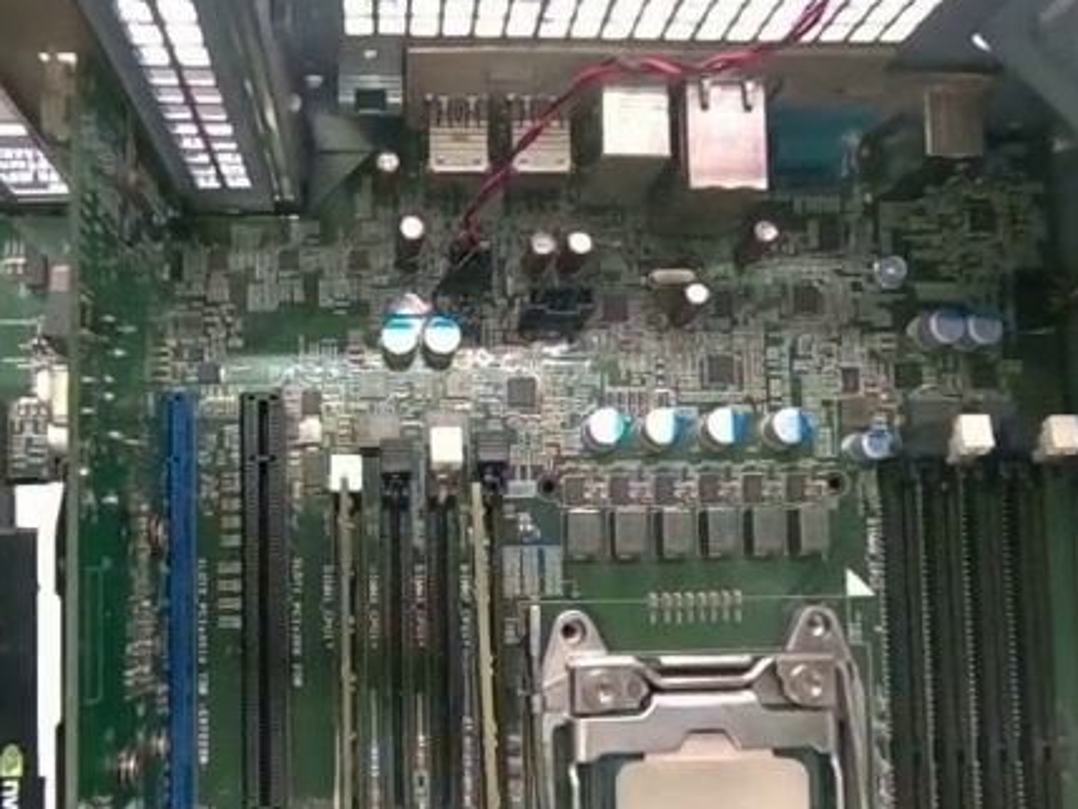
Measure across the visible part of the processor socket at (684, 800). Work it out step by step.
True size ≈ 7.4 cm
Edge pixels: (536, 802), (865, 798)
Apparent size = sqrt((865 - 536)^2 + (802 - 798)^2) = 329 px
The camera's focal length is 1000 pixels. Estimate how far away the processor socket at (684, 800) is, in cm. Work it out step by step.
Distance = focal length * true size / apparent size = 1000 * 7.4 / 329 = 22.5 cm
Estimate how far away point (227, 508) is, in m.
0.22
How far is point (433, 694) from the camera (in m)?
0.22
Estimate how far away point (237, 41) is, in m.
0.16
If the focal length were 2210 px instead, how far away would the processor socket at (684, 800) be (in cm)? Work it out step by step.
Distance = focal length * true size / apparent size = 2210 * 7.4 / 329 = 49.7 cm
